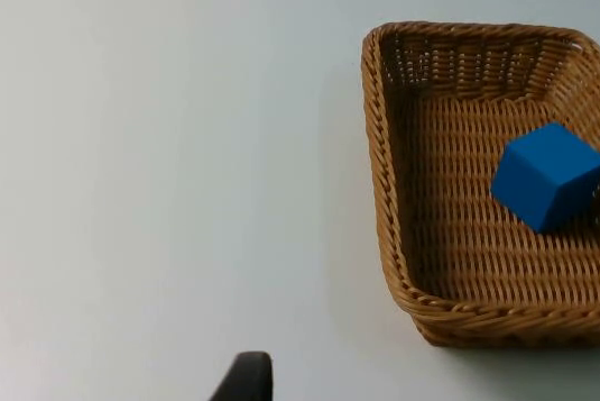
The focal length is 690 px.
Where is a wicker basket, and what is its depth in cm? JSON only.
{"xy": [453, 90], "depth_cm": 61.4}
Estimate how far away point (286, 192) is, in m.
0.54
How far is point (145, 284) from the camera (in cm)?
47.6
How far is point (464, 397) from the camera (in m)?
0.43
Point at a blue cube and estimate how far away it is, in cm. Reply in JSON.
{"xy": [547, 176], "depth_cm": 47.4}
